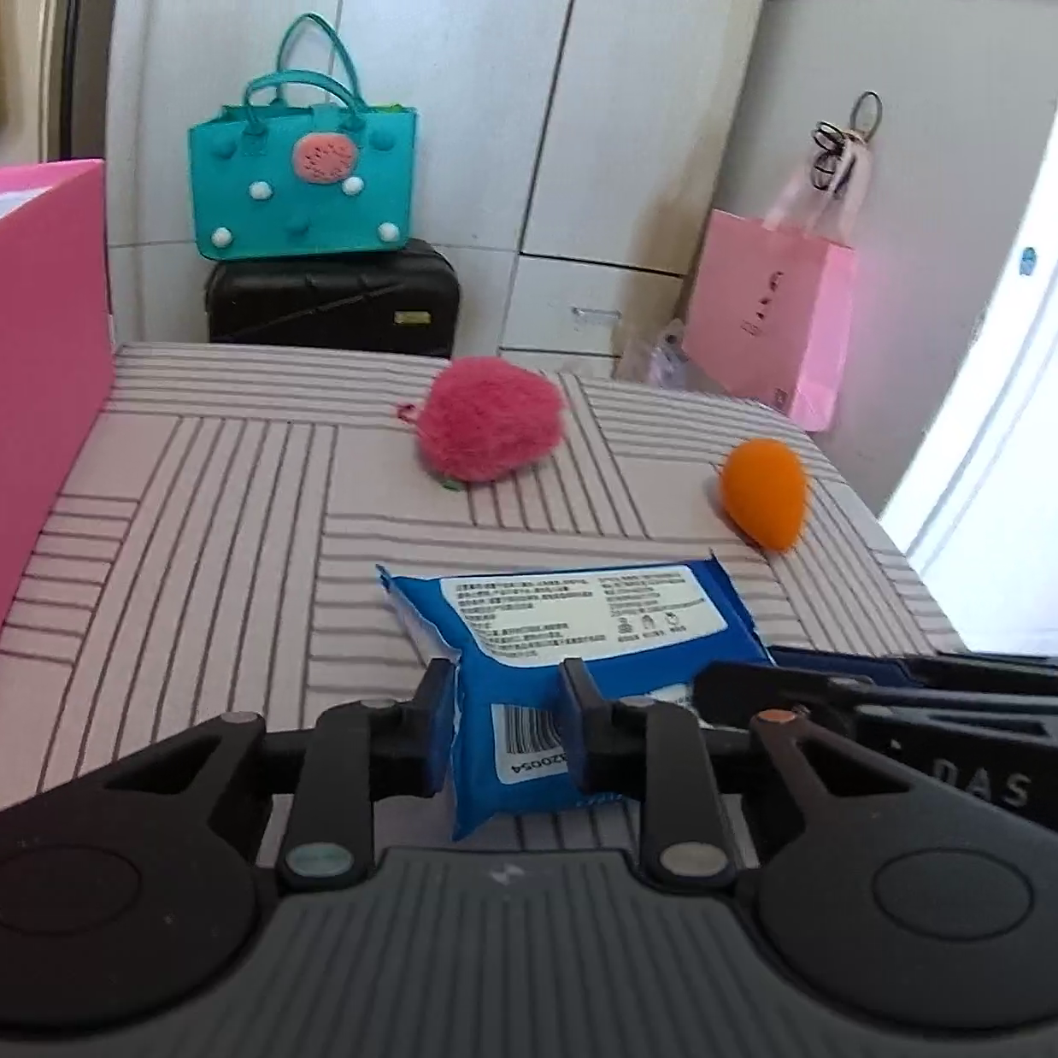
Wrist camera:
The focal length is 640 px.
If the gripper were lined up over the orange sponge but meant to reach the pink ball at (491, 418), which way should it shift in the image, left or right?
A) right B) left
B
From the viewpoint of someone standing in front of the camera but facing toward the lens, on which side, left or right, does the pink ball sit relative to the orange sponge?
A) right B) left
A
